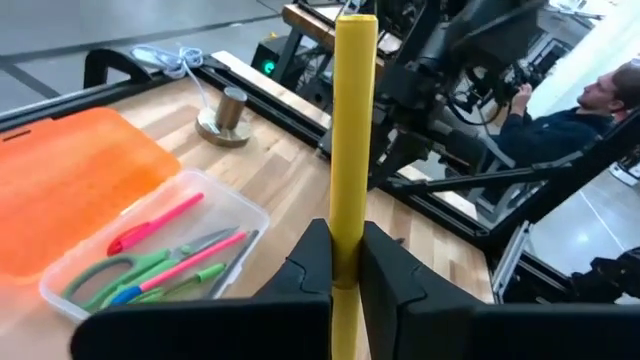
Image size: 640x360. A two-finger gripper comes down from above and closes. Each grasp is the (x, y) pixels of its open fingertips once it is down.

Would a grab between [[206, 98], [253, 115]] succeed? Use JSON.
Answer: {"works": true}

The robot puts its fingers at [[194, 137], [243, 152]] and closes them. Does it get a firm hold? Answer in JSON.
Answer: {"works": false, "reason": "slips"}

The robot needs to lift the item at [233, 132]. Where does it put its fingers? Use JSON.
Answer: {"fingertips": [[213, 102], [247, 115]]}

